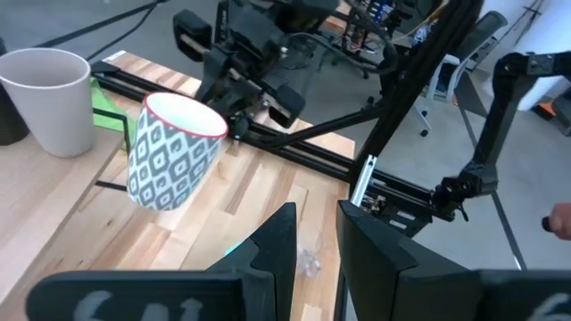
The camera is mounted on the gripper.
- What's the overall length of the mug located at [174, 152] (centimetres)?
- Approximately 12.5 centimetres
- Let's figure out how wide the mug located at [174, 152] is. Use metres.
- Approximately 0.077 metres
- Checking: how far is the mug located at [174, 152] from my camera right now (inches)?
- Approximately 10.7 inches
